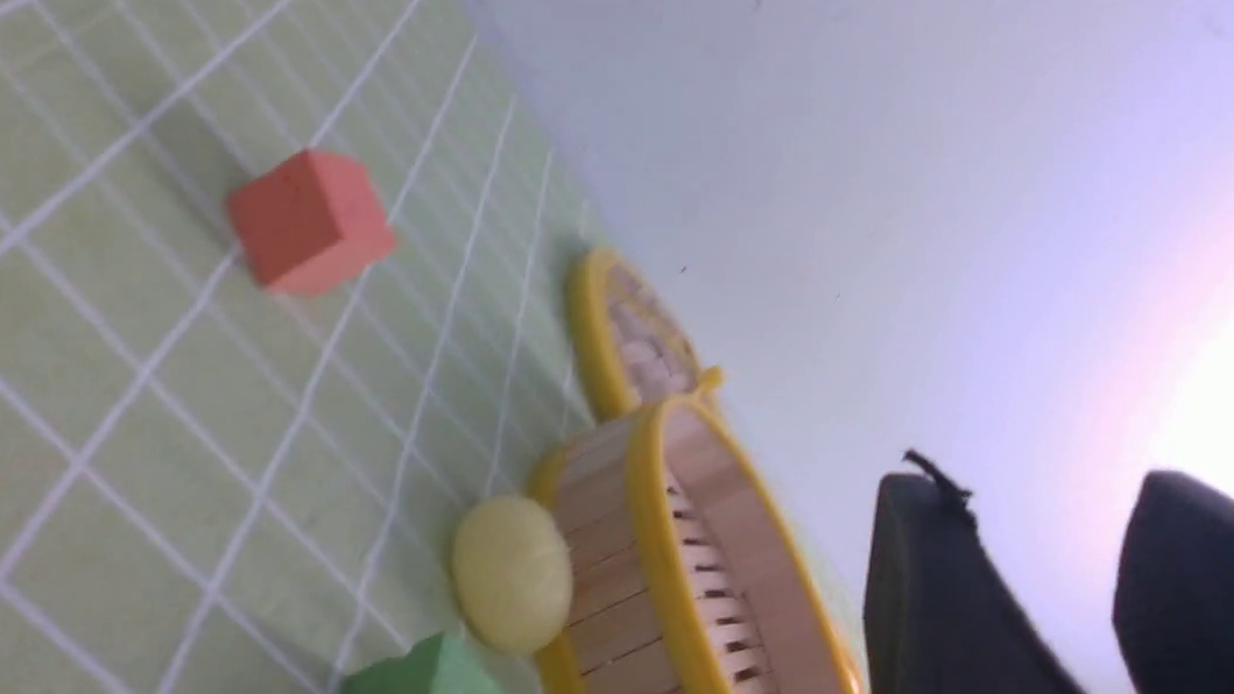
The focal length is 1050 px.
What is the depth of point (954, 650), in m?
0.085
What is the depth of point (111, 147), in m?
0.320
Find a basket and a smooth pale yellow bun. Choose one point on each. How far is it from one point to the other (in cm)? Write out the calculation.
Basket: at (696, 616), depth ≈ 39.2 cm
Smooth pale yellow bun: at (509, 552), depth ≈ 37.1 cm
Gap across the image ≈ 7.3 cm
Depth gap = 39.2 − 37.1 = 2.1 cm
Straight-line distance = √(gap across the image² + depth gap²) = √(7.3² + 2.1²) = 7.6 cm
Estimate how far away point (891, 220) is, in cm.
81.2
